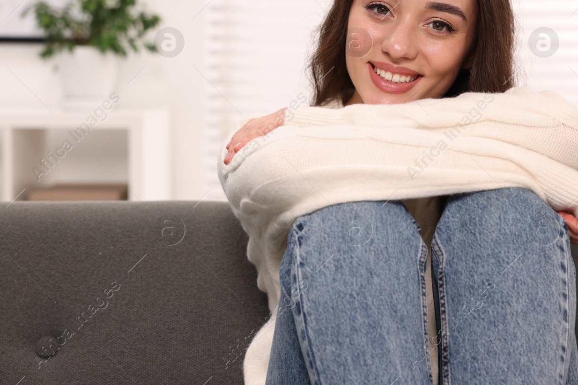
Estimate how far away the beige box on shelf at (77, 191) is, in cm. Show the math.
Edges: (29, 192), (127, 192)
True span: about 34.4 cm
Span in the image = 127 - 29 = 98 px
Focal length: about 610 px
Depth = focal length * true span / span in the image = 610 * 34.4 / 98 = 214.1 cm
